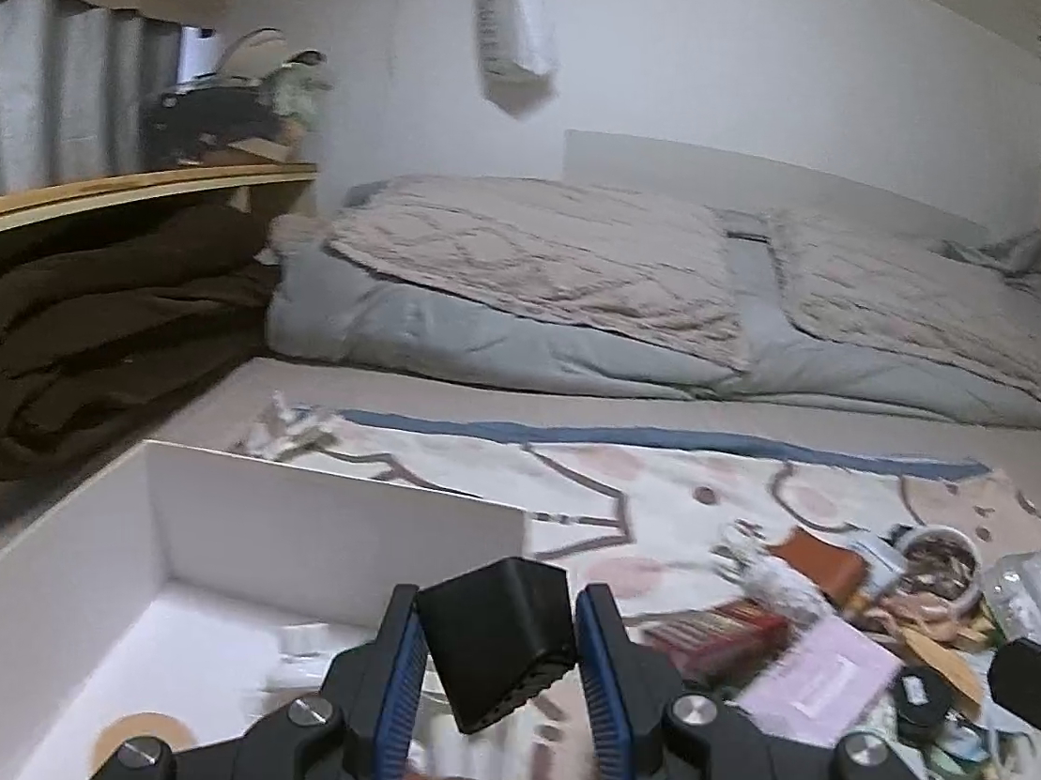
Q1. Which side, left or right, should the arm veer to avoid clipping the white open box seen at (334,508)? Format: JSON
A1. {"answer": "right"}

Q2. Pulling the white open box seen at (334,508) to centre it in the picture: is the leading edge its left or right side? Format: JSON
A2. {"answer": "right"}

